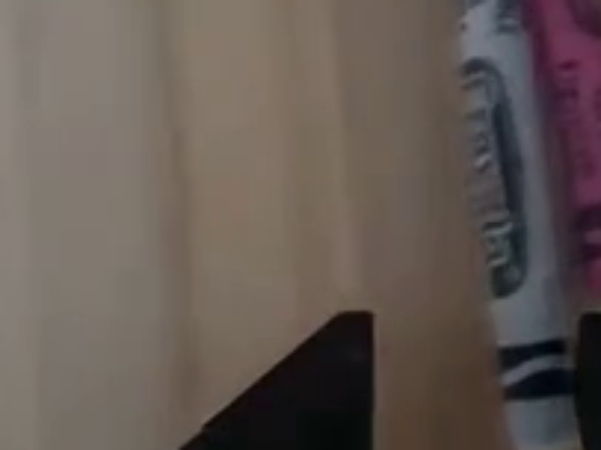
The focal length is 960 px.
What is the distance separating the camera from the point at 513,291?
0.116 metres

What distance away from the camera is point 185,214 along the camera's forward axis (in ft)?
0.424

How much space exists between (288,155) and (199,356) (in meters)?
0.029

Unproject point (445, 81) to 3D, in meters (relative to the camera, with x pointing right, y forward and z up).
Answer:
(0.019, 0.121, 0.018)

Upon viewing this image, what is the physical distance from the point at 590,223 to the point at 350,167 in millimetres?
32

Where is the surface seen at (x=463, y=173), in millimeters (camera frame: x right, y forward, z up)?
(21, 120, 7)

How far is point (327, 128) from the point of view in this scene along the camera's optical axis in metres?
0.125

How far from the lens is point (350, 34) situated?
12.5cm

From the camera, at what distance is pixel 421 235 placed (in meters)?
0.121

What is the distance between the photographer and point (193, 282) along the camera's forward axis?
0.421 feet

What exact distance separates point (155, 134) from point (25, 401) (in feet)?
0.130

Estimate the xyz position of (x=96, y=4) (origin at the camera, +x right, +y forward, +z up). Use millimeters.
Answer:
(-28, 135, 31)

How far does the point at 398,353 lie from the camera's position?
0.121 metres

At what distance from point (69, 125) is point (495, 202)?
0.194 feet

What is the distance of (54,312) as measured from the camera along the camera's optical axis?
133mm

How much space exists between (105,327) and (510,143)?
5.9 centimetres

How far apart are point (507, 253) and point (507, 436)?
2.2 centimetres

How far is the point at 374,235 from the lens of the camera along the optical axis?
0.402 feet
